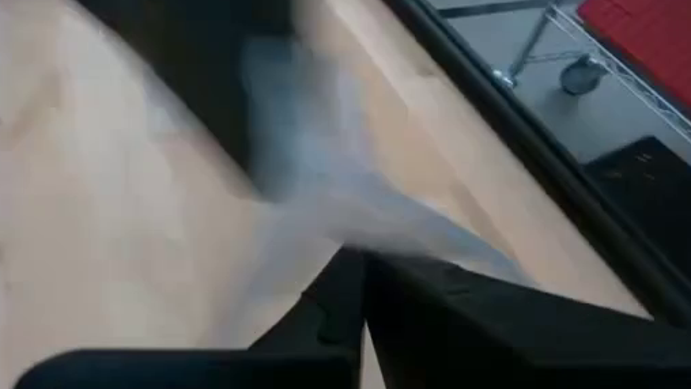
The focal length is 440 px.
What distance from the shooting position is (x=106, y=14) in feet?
0.26

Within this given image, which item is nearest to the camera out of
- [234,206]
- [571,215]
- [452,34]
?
[234,206]

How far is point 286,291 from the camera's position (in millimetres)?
227

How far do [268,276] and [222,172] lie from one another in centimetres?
7.4

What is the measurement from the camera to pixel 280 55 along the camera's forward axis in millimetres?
64

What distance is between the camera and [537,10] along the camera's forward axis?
1.96 m

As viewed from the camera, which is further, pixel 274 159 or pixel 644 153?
pixel 644 153

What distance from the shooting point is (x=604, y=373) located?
37 mm

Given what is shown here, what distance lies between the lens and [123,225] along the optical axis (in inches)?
9.04

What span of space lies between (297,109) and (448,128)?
0.27 meters

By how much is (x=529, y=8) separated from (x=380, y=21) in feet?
6.12

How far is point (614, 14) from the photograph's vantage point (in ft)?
3.54

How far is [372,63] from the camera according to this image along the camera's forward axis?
35.2 cm

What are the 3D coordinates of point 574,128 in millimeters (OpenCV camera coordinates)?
(759, -220, 1500)

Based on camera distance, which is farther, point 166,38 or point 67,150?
point 67,150

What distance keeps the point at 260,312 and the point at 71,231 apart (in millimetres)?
109

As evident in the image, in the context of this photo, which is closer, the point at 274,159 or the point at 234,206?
the point at 274,159

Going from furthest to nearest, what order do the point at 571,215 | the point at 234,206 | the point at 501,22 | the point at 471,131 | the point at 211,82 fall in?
1. the point at 501,22
2. the point at 471,131
3. the point at 571,215
4. the point at 234,206
5. the point at 211,82

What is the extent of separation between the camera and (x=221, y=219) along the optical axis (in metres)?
0.24

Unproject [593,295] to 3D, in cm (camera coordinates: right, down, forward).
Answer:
(14.1, 5.8, 26.0)

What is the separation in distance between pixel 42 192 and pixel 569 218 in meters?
0.32

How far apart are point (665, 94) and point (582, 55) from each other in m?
0.59

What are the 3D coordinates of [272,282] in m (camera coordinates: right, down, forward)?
(-0.038, 0.045, 0.228)
